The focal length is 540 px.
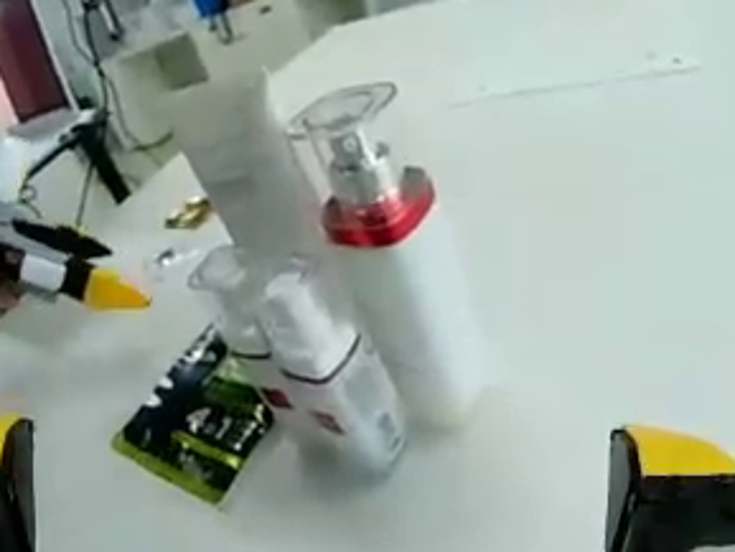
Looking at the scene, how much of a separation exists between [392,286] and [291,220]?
0.163ft

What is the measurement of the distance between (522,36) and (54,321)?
70.4 cm

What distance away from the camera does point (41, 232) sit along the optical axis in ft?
1.287

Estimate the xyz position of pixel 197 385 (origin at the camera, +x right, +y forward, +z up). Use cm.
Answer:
(-11.2, 34.5, -7.7)

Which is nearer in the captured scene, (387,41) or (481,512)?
(481,512)

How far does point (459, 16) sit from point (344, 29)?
352 millimetres

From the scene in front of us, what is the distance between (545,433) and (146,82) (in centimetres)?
350.2

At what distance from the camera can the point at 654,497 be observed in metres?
0.084

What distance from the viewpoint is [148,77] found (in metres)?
3.090

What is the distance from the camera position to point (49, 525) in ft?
0.900

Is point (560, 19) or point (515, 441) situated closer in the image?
point (515, 441)

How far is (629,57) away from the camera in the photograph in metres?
0.522

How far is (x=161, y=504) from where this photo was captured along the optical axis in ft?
0.902

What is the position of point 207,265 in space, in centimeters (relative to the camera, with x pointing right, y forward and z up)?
(-6.8, 22.3, 0.3)

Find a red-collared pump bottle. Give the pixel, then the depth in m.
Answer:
(387, 273), 0.200 m

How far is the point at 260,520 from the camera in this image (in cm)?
25.2

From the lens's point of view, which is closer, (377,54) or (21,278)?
(21,278)

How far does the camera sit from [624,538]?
3.29 inches
